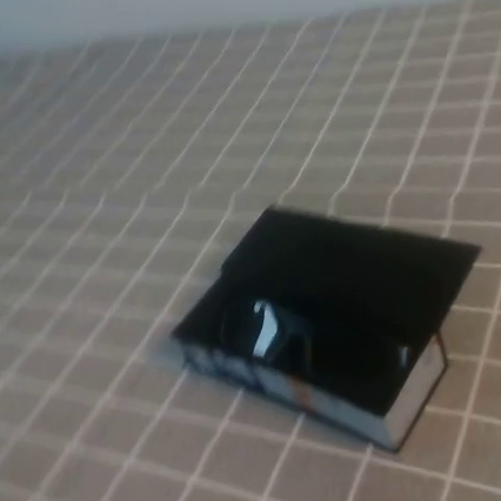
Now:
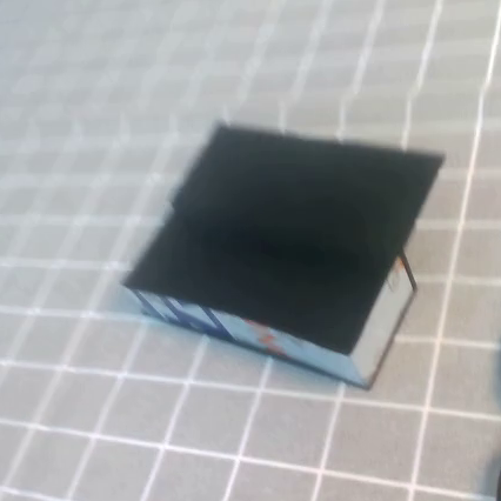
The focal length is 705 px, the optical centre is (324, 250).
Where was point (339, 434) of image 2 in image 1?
[363, 491]
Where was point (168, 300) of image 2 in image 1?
[212, 351]
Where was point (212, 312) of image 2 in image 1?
[252, 366]
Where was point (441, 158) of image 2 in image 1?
[480, 248]
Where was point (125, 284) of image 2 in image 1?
[177, 331]
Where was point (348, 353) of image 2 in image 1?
[382, 415]
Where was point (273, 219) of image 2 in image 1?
[320, 286]
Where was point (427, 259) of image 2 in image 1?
[460, 339]
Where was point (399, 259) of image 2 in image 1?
[434, 335]
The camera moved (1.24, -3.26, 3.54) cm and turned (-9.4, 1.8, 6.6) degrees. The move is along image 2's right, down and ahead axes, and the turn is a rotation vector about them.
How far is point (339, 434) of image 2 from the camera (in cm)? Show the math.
Match in image 1: (363, 491)
Lens distortion: small
With the camera's turn undone = (363, 491) rotated by (9.4, -1.8, -6.6) degrees = (359, 363)
Shift in y = 363 - 434 = -71 px
Pixels from centre = 363 - 250 = 113 px
Depth = (focal length × move down - pixels from centre × move ahead) / shift = (705 × (-3.26) - 113 × 3.54) / (-71) = (-2298.3 - 400.02) / (-71) = -2698.32 / (-71) = 38.0 cm
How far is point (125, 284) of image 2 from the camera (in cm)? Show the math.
Match in image 1: (177, 331)
Lens distortion: small
With the camera's turn undone = (177, 331) rotated by (9.4, -1.8, -6.6) degrees = (159, 233)
Shift in y = 233 - 284 = -51 px
Pixels from centre = 233 - 250 = -17 px
Depth = (focal length × move down - pixels from centre × move ahead) / shift = (705 × (-3.26) - (-17) × 3.54) / (-51) = (-2298.3 - (-60.18)) / (-51) = -2238.12 / (-51) = 43.9 cm
